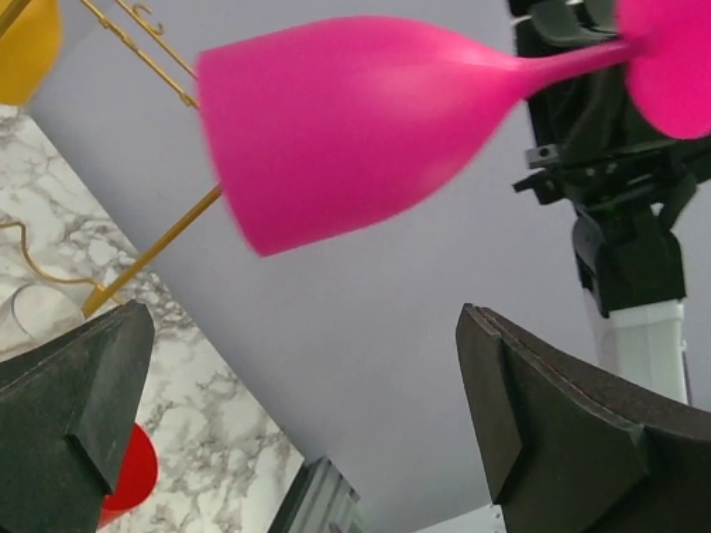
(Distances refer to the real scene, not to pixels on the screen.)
How far does pixel (690, 107) sit from pixel (313, 504)?
77.1 centimetres

I'd like the distance from the camera to pixel (505, 17).
69.4 centimetres

From where the camera is, is pixel (684, 409) the more distant one compared to pixel (313, 504)?
no

Can you tell how far pixel (265, 100) is from the camera?
18.1 centimetres

Quick one: depth of pixel (703, 337)?
72.6 centimetres

Looking at this photo, what's the depth of pixel (690, 107)?
18.8 centimetres

Give the 3D distance separating pixel (505, 17) and pixel (703, 337).
47.9 centimetres

What's the range from the camera to pixel (367, 332)?
83.6 centimetres

